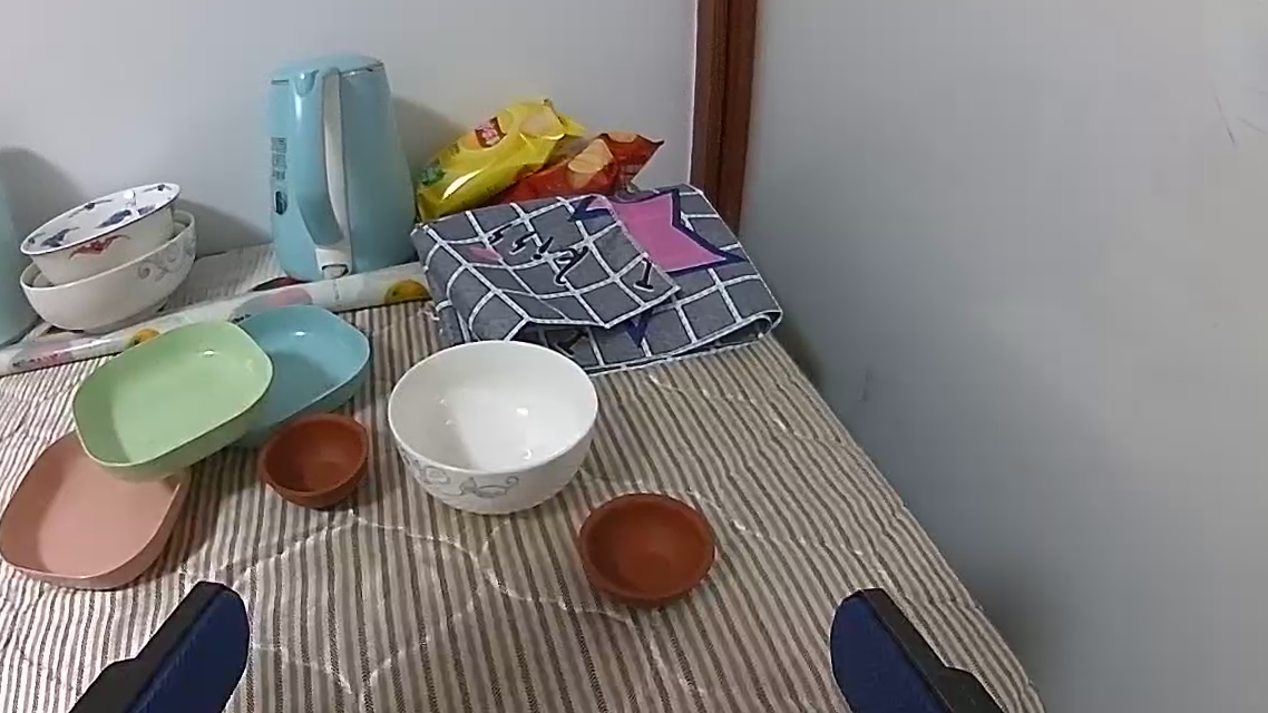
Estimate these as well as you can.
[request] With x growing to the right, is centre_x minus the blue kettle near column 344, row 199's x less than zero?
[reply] no
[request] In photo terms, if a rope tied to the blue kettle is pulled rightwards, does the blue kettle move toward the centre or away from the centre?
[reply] toward the centre
